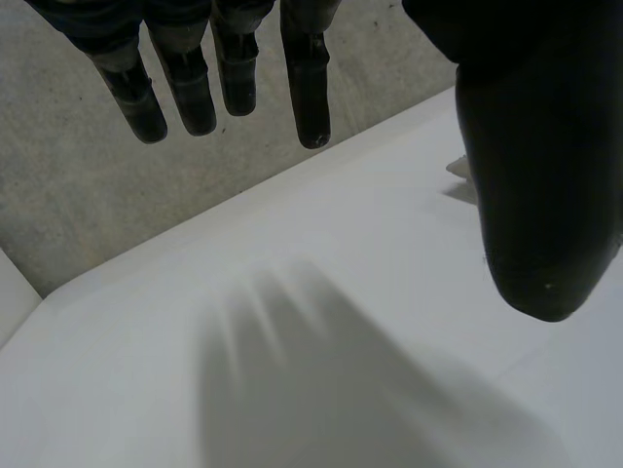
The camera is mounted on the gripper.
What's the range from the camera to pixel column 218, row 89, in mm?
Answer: 575 millimetres
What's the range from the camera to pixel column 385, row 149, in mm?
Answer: 534 millimetres
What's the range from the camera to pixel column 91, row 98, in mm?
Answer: 525 millimetres
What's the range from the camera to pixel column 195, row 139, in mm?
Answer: 583 millimetres
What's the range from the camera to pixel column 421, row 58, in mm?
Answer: 672 millimetres
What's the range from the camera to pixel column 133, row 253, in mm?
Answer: 549 millimetres
